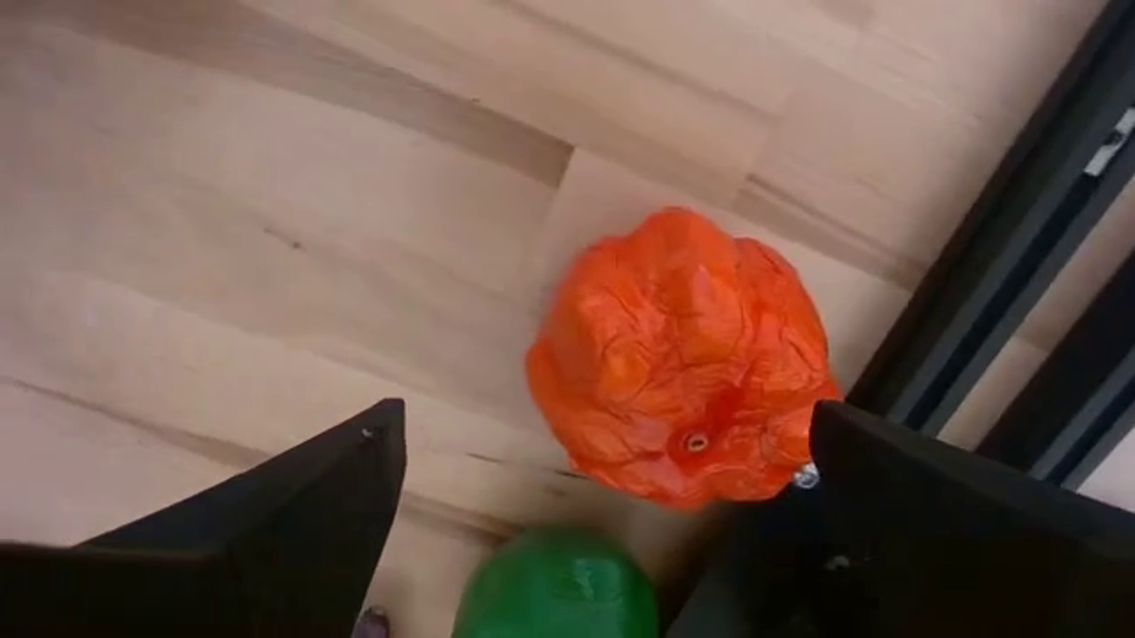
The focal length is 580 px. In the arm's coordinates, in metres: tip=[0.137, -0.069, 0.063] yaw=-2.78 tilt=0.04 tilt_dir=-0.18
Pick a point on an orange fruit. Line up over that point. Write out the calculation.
Orange fruit: at (683, 364)
Spot straight below the gripper: (608, 357)
Offset right in the picture ≈ 0.019 m
Offset up in the picture ≈ -0.003 m
Picture right, in the arm's axes = (cos(yaw), sin(yaw)) = (cos(-2.78), sin(-2.78)) = (-0.935, -0.354)
Picture up, in the arm's axes = (-sin(yaw), cos(yaw)) = (0.354, -0.935)
Move = offset right × picture right + offset up × picture up = 0.019 × (-0.935, -0.354) + (-0.003) × (0.354, -0.935) = (-0.019, -0.004) m
New position = tip + move = (0.137, -0.069) + (-0.019, -0.004) = (0.118, -0.073) m
Distance to move = √((-0.019)² + (-0.004)²) = 0.019 m
Lined up already (within 0.02 m)? 0.019 < 0.02, so yes
